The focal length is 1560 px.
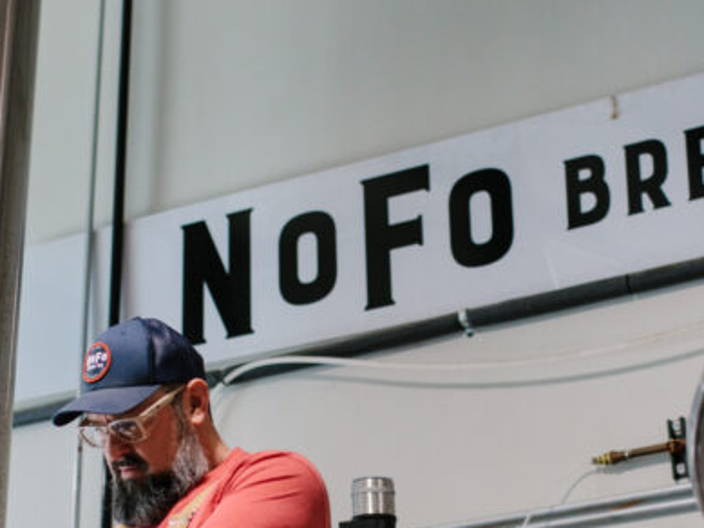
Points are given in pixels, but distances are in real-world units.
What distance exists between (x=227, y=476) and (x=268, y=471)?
96 millimetres

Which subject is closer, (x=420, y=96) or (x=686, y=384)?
(x=686, y=384)

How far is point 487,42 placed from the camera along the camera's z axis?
4.06 meters

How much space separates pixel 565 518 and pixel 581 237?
66cm

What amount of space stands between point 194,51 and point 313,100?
0.50 m

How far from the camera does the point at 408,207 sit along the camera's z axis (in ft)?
12.9

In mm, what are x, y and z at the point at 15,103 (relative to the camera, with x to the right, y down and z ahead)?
(-836, -396, 3931)

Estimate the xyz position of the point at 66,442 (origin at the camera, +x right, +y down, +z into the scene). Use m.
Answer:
(-0.79, 0.49, 4.28)

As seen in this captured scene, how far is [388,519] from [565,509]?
0.46m

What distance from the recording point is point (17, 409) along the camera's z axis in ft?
14.3

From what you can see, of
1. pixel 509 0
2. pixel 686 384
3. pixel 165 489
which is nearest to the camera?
pixel 165 489

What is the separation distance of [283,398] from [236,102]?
93cm

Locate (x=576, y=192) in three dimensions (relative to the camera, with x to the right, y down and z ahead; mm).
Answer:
(528, -167, 3698)

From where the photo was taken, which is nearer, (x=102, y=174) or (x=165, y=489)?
(x=165, y=489)

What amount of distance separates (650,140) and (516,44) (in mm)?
529

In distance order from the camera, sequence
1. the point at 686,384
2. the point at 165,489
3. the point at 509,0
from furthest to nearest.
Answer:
the point at 509,0 → the point at 686,384 → the point at 165,489

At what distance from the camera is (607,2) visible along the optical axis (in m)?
3.92

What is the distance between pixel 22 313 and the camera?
14.7ft

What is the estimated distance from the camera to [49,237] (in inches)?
180

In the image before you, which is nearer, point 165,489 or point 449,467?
point 165,489

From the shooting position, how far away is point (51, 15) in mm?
4944

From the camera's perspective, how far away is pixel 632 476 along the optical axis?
134 inches

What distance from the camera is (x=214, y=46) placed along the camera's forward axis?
15.0ft
